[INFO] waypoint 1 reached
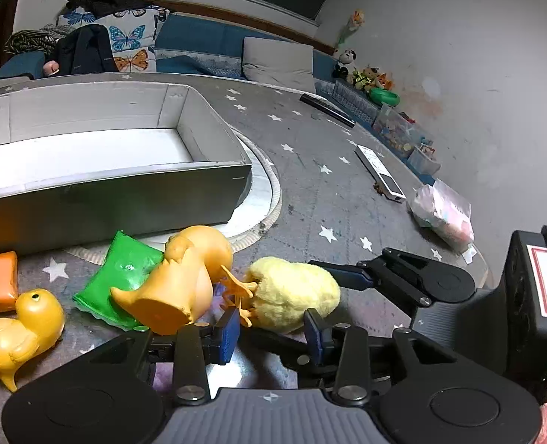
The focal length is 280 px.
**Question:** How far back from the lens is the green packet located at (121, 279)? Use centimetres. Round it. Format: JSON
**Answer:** {"answer_cm": 16}

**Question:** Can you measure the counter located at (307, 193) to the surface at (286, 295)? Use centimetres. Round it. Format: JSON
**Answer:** {"answer_cm": 23}

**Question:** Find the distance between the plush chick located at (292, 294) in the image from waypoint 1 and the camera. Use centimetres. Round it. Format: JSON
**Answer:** {"answer_cm": 16}

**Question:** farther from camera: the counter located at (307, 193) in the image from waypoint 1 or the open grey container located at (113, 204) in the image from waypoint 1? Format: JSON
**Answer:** {"answer": "counter"}

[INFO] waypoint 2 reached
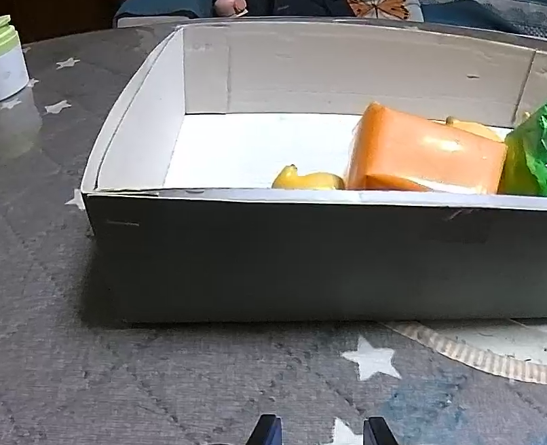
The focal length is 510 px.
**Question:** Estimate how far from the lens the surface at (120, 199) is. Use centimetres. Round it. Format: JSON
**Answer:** {"answer_cm": 17}

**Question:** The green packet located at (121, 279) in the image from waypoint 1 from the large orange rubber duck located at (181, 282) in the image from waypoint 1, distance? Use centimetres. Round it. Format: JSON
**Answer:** {"answer_cm": 5}

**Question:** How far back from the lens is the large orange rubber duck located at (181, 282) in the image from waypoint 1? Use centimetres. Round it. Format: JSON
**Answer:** {"answer_cm": 15}

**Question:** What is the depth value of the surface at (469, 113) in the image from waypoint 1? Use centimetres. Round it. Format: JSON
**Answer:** {"answer_cm": 157}

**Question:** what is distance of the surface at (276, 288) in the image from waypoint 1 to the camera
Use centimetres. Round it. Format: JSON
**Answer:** {"answer_cm": 16}

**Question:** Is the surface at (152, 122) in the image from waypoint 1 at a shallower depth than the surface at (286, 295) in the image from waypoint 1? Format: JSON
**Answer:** {"answer": false}

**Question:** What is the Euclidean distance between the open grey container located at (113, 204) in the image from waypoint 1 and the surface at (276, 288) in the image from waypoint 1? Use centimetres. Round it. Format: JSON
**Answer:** {"answer_cm": 13}

